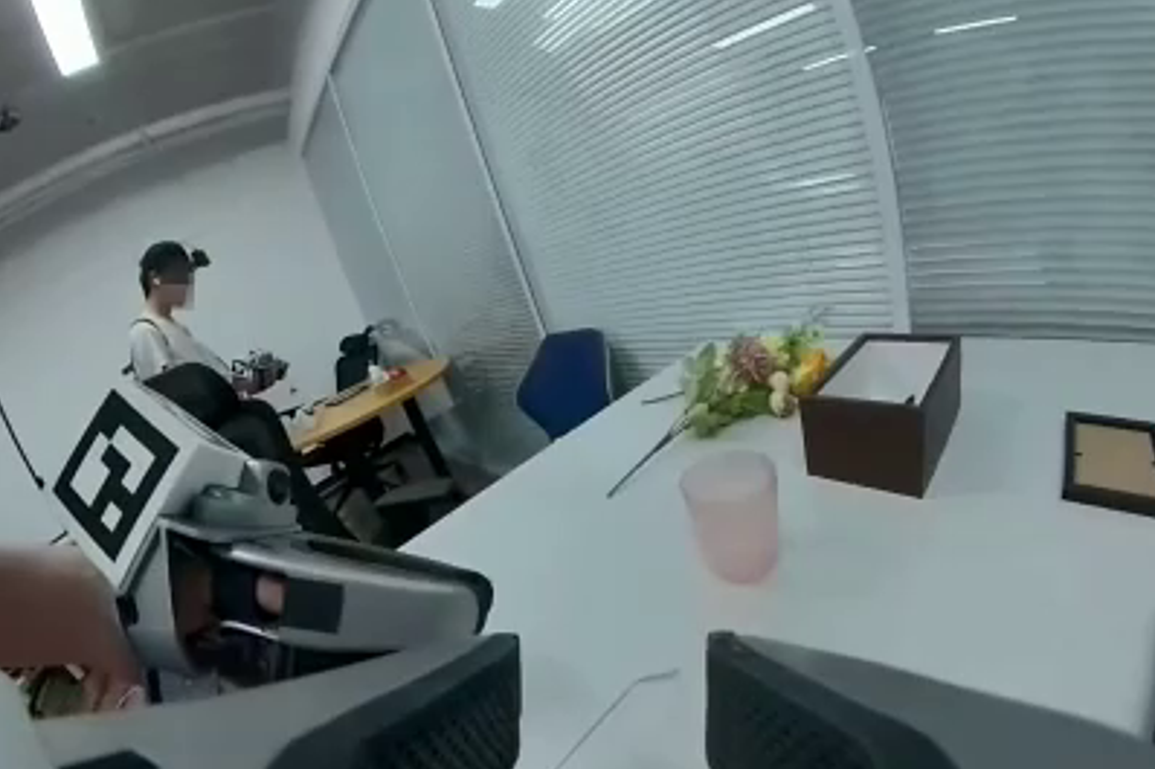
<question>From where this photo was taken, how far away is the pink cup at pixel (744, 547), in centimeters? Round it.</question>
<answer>Depth: 33 centimeters.</answer>
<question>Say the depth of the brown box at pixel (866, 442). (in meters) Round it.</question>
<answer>Roughly 0.39 meters.</answer>
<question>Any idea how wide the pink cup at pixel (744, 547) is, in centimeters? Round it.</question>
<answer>About 7 centimeters across.</answer>
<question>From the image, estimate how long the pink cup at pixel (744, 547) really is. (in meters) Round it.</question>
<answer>Approximately 0.11 meters.</answer>
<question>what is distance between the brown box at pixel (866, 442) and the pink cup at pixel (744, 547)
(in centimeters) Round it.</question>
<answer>Estimated: 17 centimeters.</answer>
